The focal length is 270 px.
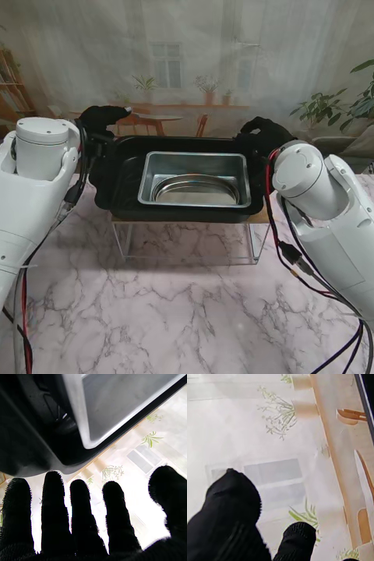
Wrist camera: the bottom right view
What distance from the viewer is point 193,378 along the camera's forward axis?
484mm

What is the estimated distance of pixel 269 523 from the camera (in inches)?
17.41

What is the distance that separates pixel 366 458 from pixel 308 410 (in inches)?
5.80

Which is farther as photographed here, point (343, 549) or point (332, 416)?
point (332, 416)

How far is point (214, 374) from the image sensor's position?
495 millimetres

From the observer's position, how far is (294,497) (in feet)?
1.516

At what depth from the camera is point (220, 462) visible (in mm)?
453

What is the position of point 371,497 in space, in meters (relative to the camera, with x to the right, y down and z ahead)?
(0.175, 0.058, 0.497)

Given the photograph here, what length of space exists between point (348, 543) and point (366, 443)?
20.2 cm

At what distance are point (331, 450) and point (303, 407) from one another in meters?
0.097

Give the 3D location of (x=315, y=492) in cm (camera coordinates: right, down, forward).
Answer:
(6.3, 4.5, 47.2)

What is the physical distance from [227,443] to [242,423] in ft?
0.151

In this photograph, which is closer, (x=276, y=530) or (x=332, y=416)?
(x=276, y=530)

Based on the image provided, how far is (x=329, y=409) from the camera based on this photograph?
20.86 inches

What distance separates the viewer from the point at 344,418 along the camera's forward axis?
0.533m

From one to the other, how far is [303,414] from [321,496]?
159 mm

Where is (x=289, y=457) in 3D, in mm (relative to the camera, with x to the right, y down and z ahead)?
(18, -18, 480)

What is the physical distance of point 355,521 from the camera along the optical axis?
0.478 metres

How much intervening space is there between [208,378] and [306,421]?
183mm

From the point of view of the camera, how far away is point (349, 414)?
53.8 centimetres
